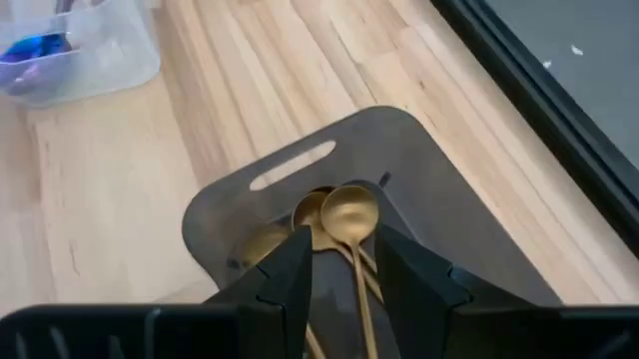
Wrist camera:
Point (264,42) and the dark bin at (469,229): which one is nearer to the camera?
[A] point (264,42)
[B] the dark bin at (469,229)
B
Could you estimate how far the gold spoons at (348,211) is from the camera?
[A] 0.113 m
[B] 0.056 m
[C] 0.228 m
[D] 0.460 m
C
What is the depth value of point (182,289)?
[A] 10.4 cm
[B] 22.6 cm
B
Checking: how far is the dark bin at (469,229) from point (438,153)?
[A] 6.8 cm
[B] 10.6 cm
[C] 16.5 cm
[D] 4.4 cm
A
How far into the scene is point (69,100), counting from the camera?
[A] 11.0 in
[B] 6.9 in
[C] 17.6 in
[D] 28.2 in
A
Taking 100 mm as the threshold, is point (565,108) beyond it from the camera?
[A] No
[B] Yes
B
